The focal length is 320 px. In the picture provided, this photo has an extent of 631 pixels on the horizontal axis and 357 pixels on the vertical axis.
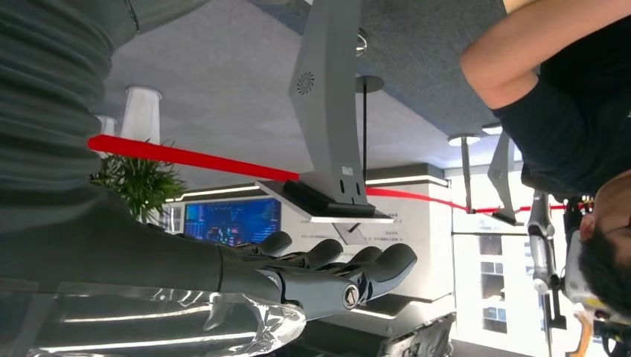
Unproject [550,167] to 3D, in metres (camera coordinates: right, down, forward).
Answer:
(0.507, -0.031, 0.683)

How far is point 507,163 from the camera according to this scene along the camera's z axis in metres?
3.340

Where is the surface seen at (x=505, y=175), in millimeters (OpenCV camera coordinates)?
(1996, -66, 3327)

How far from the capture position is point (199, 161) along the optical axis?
3.759 feet

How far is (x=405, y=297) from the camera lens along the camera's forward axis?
5.285 metres

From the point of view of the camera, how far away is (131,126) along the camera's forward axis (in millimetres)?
2612

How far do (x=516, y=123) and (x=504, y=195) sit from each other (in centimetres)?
307.2

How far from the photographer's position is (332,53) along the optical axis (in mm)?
1289

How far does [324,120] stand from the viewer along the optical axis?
1212mm

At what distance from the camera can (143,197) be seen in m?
2.712

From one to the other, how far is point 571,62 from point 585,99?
0.106 meters

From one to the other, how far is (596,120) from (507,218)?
2.978m

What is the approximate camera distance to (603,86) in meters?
0.630

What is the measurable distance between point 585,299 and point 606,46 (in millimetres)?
1353

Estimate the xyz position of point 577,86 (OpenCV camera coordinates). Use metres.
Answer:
(0.550, -0.201, 0.664)

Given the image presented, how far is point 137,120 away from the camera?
2.631 meters

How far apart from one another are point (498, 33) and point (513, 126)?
22.1 cm

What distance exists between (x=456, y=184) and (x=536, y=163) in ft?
18.747
